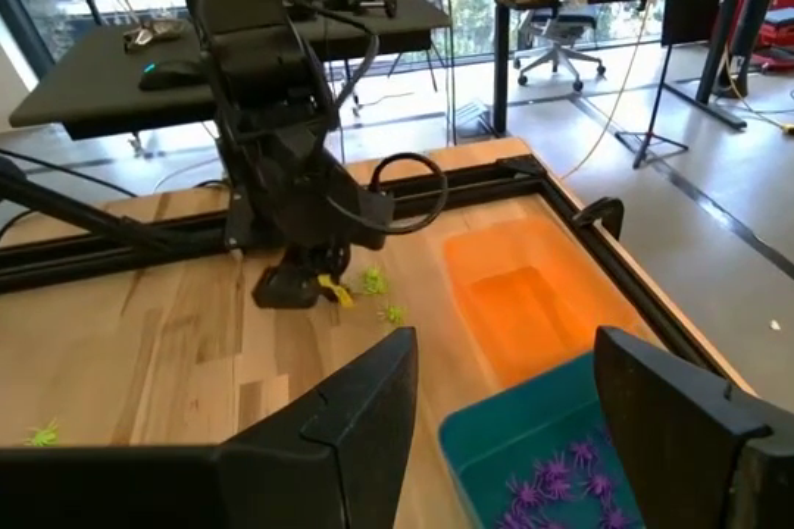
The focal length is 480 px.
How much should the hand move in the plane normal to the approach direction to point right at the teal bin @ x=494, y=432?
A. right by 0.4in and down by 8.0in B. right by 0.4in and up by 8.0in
A
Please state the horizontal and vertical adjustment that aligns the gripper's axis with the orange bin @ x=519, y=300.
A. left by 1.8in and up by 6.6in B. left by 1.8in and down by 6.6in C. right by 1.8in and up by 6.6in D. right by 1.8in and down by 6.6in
D
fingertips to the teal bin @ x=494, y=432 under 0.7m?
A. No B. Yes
B
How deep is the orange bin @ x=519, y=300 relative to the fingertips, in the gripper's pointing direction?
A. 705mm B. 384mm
B
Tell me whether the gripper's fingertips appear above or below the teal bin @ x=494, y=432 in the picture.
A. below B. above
B
